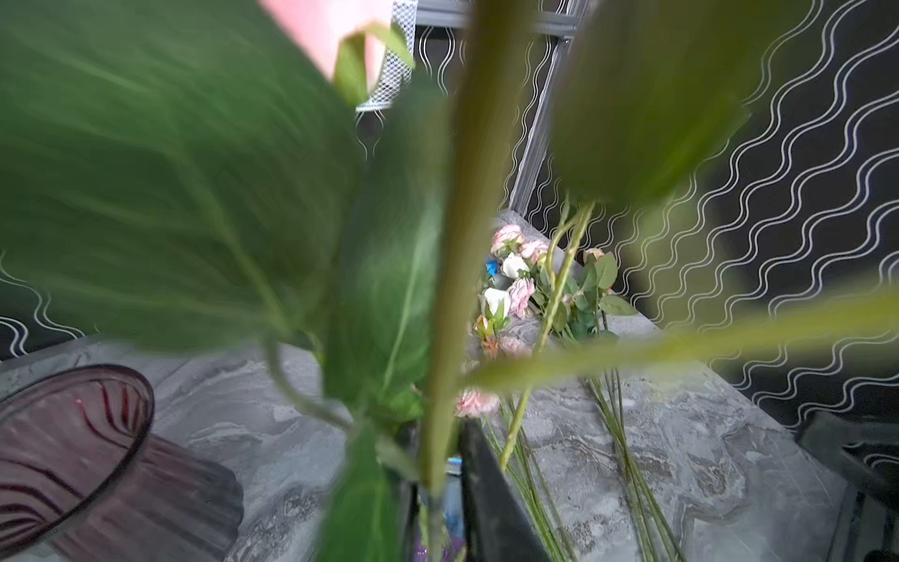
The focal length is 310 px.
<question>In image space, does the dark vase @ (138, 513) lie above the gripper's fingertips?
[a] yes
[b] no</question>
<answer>b</answer>
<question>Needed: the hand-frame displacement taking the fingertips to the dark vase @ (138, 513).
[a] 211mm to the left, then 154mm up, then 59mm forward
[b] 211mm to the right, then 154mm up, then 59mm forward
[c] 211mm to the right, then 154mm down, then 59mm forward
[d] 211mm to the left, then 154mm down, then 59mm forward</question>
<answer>d</answer>
